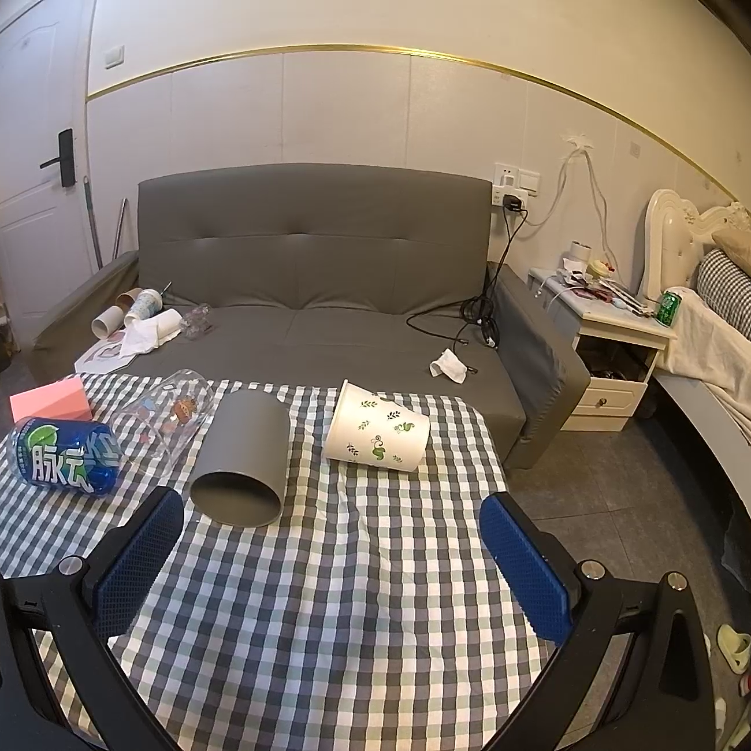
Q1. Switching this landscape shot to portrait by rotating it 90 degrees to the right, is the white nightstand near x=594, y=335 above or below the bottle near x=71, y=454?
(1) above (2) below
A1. (2)

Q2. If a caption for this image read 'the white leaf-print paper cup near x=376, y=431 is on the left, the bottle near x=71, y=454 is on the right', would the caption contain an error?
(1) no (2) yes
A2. (2)

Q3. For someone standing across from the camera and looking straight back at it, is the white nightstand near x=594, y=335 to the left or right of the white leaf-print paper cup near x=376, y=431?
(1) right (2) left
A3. (2)

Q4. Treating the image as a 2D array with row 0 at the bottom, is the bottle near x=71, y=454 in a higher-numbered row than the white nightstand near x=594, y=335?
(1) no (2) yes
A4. (1)

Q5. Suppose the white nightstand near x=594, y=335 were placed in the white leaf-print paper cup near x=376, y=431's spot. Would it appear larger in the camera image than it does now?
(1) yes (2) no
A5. (1)

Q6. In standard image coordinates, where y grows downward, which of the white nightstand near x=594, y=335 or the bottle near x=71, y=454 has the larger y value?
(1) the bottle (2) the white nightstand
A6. (1)

